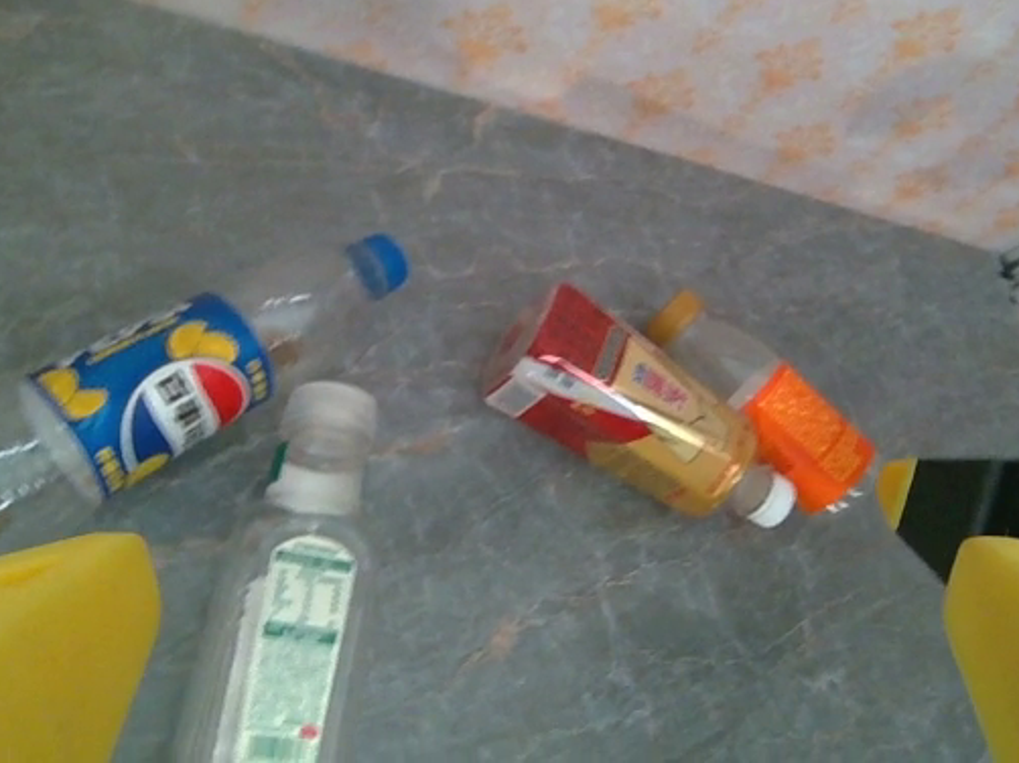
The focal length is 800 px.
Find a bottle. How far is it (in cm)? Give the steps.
Location: (277, 656)
Edge pixels: (225, 567), (367, 590)
Size in the image = √((367 − 225)² + (590 − 567)²) = 144 px
Real size ≈ 5.3 cm
Depth = focal length × real size ÷ size in the image = 800 × 5.3 ÷ 144 = 29.4 cm
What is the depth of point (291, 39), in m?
0.498
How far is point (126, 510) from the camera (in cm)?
32.9
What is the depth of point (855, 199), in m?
0.712
